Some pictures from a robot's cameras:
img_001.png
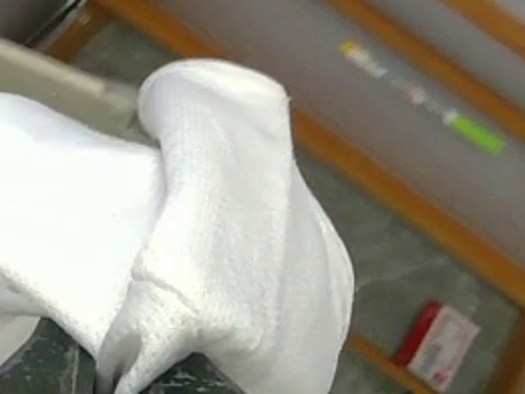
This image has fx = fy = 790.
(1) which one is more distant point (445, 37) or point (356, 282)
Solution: Point (356, 282)
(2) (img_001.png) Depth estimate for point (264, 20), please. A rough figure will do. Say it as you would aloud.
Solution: Sixty-nine centimetres
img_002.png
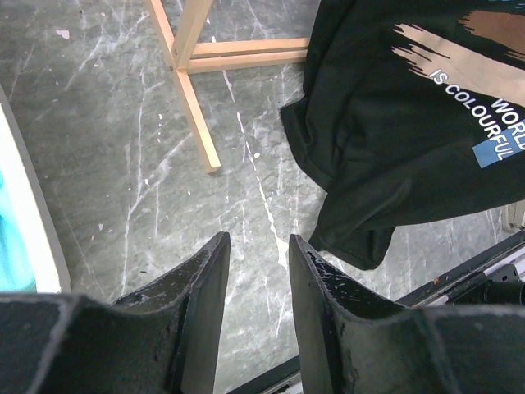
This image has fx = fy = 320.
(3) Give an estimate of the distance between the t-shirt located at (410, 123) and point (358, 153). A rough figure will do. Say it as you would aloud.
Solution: Seven centimetres
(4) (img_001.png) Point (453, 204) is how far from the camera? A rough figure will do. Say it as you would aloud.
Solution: Seventy-five centimetres
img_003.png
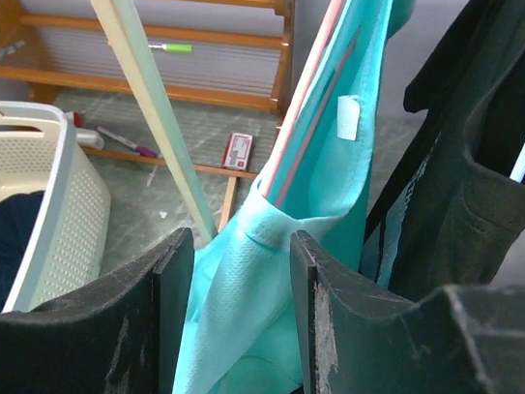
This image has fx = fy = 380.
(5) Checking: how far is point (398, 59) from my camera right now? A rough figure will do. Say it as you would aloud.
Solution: Sixty centimetres
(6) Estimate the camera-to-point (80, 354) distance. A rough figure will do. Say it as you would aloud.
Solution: Six centimetres
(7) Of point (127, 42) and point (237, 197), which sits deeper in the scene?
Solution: Point (237, 197)
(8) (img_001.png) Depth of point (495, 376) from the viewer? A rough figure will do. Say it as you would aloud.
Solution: Seventy-three centimetres
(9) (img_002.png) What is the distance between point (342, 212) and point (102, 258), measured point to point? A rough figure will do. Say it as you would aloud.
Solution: Twenty-eight centimetres
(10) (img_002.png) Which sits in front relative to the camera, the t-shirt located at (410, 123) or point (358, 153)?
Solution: The t-shirt located at (410, 123)
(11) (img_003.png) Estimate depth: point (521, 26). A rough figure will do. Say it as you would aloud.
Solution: Twenty-one centimetres
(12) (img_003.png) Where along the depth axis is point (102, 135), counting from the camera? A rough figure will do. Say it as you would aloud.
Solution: Seventy-one centimetres
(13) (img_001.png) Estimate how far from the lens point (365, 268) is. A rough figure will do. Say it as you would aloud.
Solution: Seventy-three centimetres
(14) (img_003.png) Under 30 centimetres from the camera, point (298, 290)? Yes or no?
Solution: Yes
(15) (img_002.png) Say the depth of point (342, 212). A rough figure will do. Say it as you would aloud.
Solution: Forty-one centimetres
